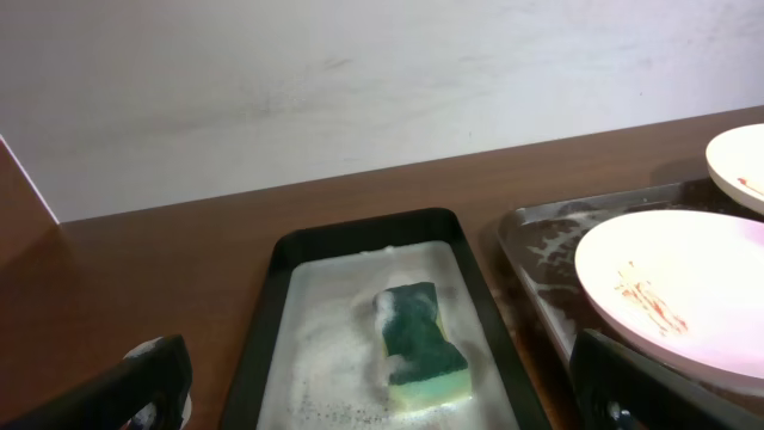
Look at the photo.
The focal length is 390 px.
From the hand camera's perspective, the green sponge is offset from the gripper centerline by thirteen centimetres down.
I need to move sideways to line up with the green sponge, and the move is three centimetres to the right.
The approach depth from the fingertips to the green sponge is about eleven centimetres.
